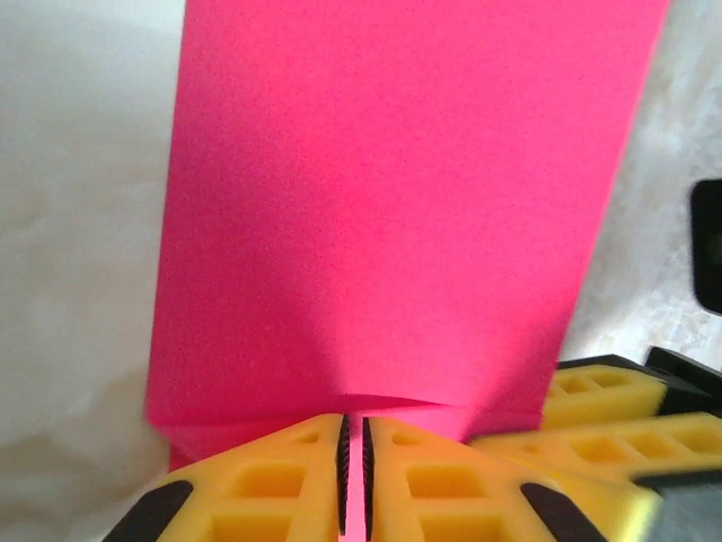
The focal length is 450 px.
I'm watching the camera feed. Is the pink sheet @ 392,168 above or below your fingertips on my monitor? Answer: The pink sheet @ 392,168 appears above the fingertips in the 2D image.
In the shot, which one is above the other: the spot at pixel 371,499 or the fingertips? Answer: The fingertips appear above the spot at pixel 371,499 in the shot.
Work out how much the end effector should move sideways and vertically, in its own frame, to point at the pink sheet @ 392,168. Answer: The in-plane displacement from the gripper axis to the pink sheet @ 392,168 amounts to 0.7 cm right and 5.2 cm up.
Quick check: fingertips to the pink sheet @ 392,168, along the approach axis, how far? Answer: Along the gripper's pointing direction, the pink sheet @ 392,168 lies ahead of the fingertips by 2.0 cm.
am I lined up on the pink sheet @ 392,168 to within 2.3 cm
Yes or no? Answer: no
